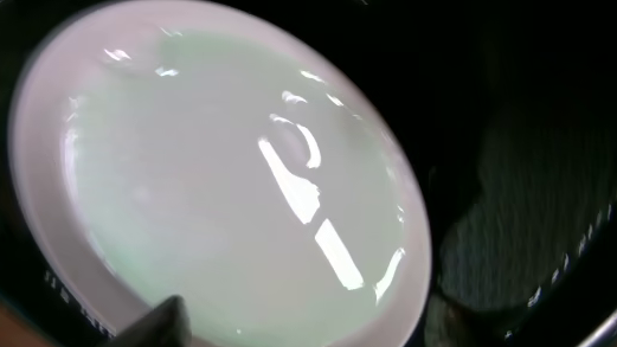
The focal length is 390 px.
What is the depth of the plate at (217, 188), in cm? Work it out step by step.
Physical size: about 20.4 cm
Opposite edges: (25, 70), (417, 321)
Size in the image = sqrt((417 - 25)^2 + (321 - 70)^2) = 465 px
Distance = focal length * physical size / size in the image = 390 * 20.4 / 465 = 17.1 cm
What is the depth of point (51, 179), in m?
0.19
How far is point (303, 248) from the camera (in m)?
0.17
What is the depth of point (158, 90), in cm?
15.5
